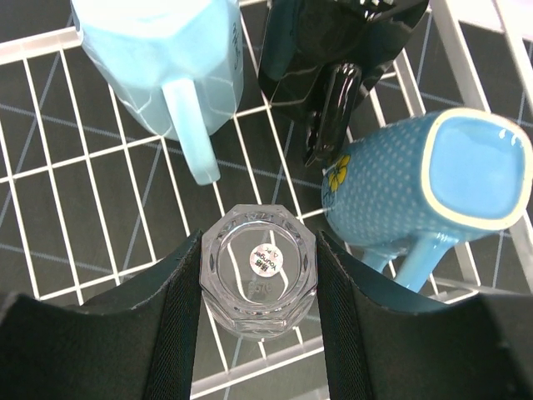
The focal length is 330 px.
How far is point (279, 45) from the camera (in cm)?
17.8
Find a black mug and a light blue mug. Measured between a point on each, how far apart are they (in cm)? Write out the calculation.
Black mug: pixel (328, 49), depth ~ 15.4 cm
Light blue mug: pixel (435, 181), depth ~ 13.3 cm
Difference across the image ~ 7.5 cm
Depth difference = 15.4 - 13.3 = 2.1 cm
Distance = sqrt(difference across the image**2 + depth difference**2) = sqrt(7.5**2 + 2.1**2) = 7.8 cm
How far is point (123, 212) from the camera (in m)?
0.26
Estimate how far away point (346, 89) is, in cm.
16.4
